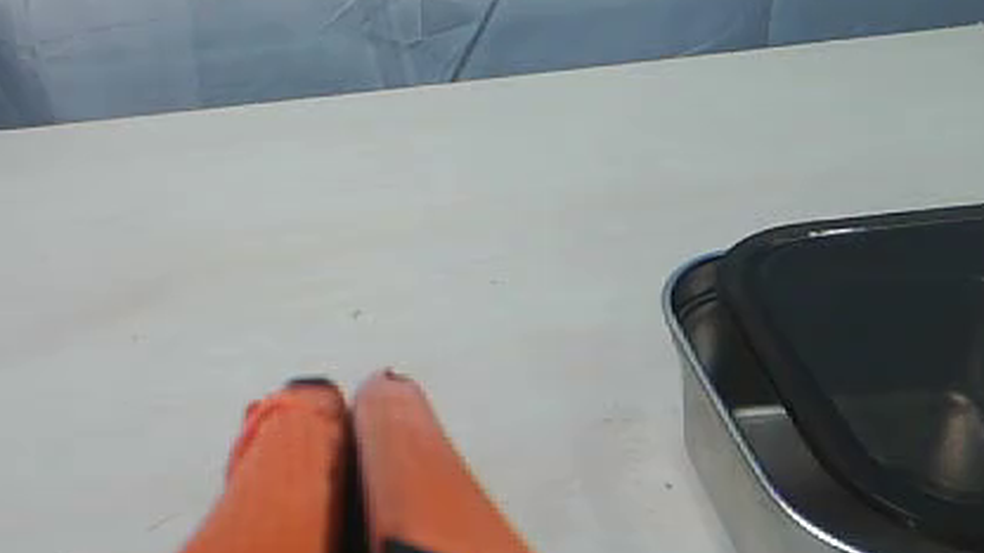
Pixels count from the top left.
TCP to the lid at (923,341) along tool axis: 25.0 cm
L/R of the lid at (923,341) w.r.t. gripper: Right
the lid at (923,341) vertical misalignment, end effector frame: Down by 12.6 cm
